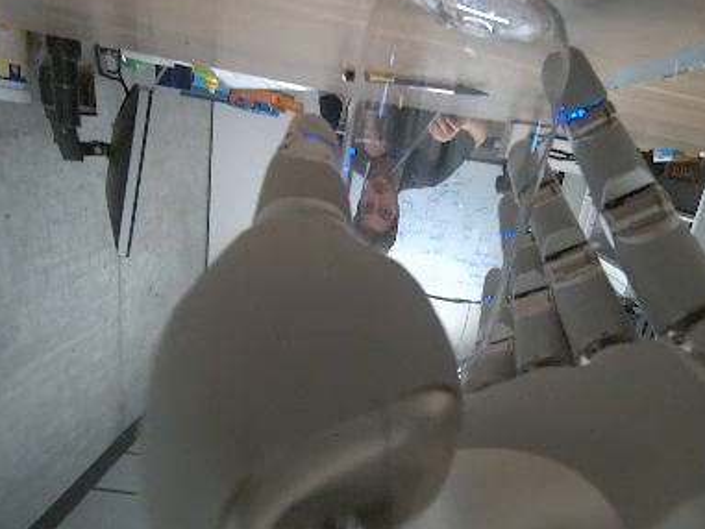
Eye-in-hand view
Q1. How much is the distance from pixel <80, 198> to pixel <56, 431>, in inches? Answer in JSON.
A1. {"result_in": 31.9}

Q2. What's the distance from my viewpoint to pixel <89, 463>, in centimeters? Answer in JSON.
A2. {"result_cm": 199.2}

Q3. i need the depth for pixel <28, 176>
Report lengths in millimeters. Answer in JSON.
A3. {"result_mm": 1508}

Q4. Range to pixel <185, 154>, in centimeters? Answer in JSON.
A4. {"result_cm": 236.4}

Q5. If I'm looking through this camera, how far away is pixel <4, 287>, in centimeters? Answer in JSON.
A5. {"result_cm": 148.7}

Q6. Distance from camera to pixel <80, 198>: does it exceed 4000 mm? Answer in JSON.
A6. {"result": false}

